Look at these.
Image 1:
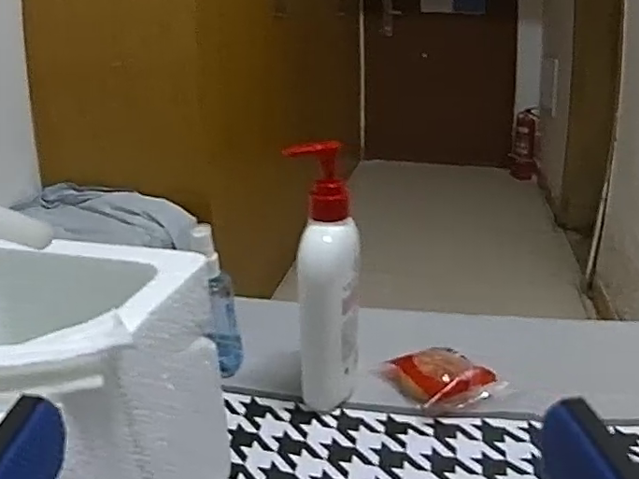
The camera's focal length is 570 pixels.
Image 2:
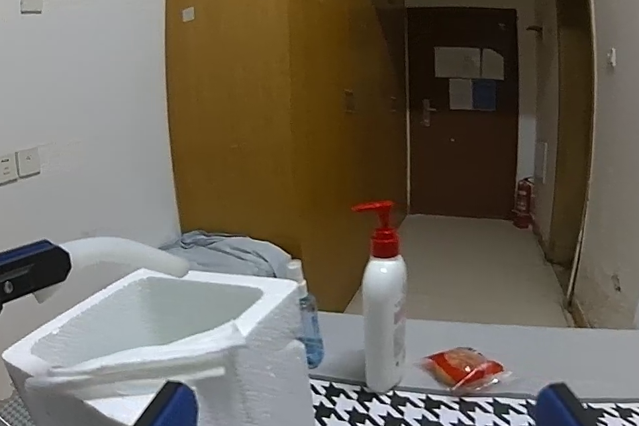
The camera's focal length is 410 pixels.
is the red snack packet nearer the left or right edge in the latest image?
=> right
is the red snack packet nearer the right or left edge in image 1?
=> right
